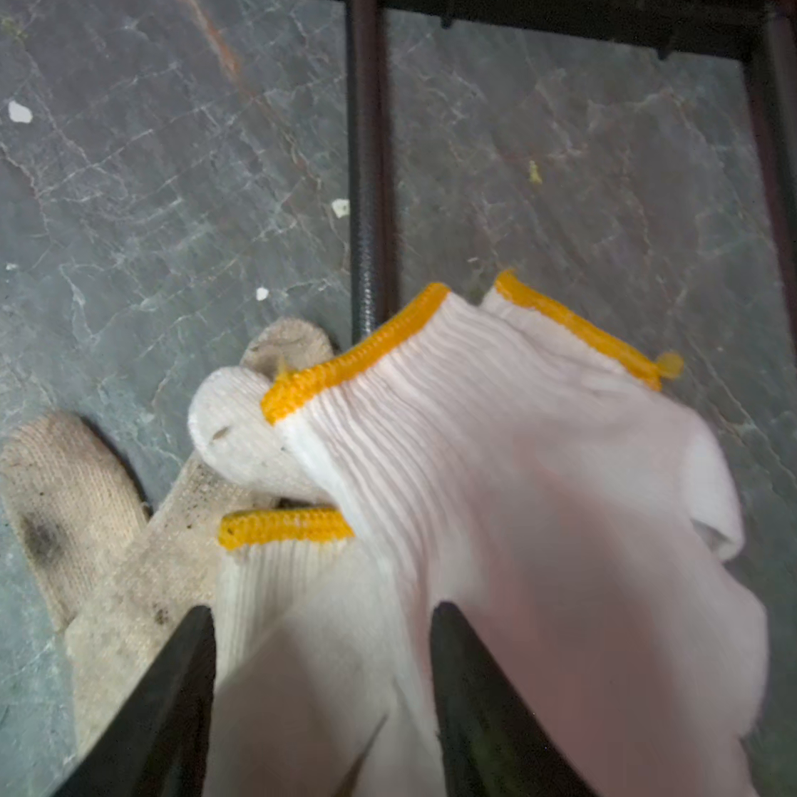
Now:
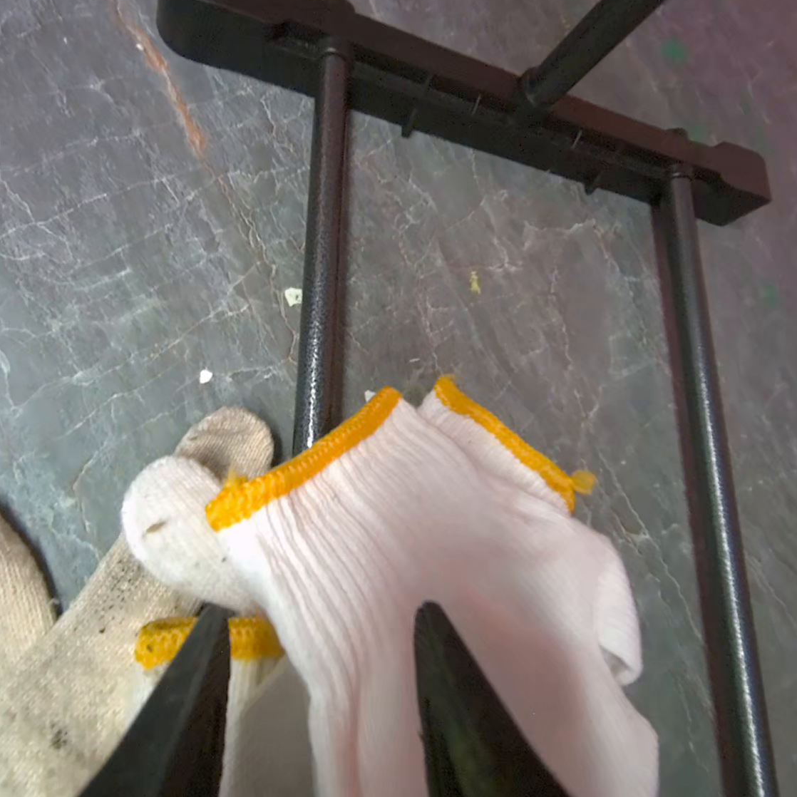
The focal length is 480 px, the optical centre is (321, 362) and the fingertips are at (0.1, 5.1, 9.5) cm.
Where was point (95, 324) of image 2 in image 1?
[155, 254]
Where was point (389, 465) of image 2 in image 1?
[441, 354]
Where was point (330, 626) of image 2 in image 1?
[394, 504]
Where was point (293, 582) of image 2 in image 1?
[353, 464]
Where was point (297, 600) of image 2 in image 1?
[358, 481]
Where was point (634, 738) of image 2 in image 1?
[736, 608]
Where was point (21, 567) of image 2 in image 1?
[113, 474]
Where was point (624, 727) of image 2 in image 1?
[724, 596]
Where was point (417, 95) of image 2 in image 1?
out of view
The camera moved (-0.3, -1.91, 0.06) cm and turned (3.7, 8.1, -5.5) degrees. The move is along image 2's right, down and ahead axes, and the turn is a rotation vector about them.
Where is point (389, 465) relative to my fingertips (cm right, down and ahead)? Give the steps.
Same point in image 1: (441, 354)
Lens distortion: small, but non-square pixels can throw off triangulation
Depth ≈ 13.8 cm
Right of the camera ≈ 2.0 cm
Down from the camera ≈ 2.8 cm
From the fingertips = (right, down, depth) - fingertips = (2.0, 2.8, 13.8) - (0.1, 5.1, 9.5) = (1.9, -2.3, 4.3) cm
Between the fingers? no
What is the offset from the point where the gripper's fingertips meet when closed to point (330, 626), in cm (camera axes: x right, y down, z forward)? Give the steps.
Same point in image 1: (394, 504)
Lens distortion: small, but non-square pixels can throw off triangulation
Depth ≈ 10.9 cm
Right of the camera ≈ 0.2 cm
Down from the camera ≈ 5.6 cm
From the fingertips = (right, down, depth) - fingertips = (0.2, 5.6, 10.9) - (0.1, 5.1, 9.5) = (0.1, 0.5, 1.4) cm
Between the fingers? maybe
